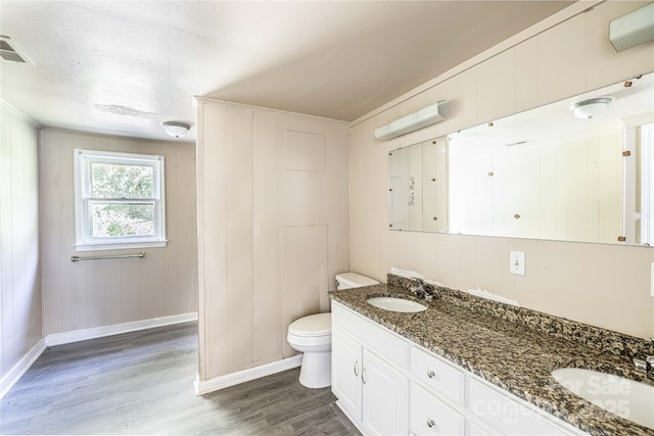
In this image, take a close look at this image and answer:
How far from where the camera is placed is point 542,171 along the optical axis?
1.36 meters

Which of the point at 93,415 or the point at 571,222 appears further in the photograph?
the point at 93,415

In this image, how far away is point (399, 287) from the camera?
7.20 feet

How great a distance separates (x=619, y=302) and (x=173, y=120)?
3.37 m

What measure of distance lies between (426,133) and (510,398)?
62.0 inches

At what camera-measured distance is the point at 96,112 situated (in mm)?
2510

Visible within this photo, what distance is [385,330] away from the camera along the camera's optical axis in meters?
1.51

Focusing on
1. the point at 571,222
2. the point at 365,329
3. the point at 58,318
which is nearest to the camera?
the point at 571,222

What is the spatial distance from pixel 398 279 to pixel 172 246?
286 cm

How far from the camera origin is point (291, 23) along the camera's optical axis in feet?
4.37

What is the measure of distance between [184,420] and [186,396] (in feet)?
0.89

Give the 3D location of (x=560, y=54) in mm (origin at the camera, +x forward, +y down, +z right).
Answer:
(1277, -740, 1057)

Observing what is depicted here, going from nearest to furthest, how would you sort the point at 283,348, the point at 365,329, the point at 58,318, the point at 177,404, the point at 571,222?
the point at 571,222 → the point at 365,329 → the point at 177,404 → the point at 283,348 → the point at 58,318

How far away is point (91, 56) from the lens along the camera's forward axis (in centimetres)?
159

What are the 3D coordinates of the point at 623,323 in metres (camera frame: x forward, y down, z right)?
(1.10, 0.41, 1.16)

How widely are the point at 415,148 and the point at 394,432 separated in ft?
5.73

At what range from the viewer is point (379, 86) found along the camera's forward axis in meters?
2.01

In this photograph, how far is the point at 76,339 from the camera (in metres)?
3.12

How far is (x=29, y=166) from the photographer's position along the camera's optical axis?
2689 mm

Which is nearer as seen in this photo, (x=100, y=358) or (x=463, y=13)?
(x=463, y=13)

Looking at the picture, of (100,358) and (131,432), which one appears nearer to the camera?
(131,432)

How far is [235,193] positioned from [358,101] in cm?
125

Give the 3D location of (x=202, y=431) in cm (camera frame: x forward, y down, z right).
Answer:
(182, 138, -80)
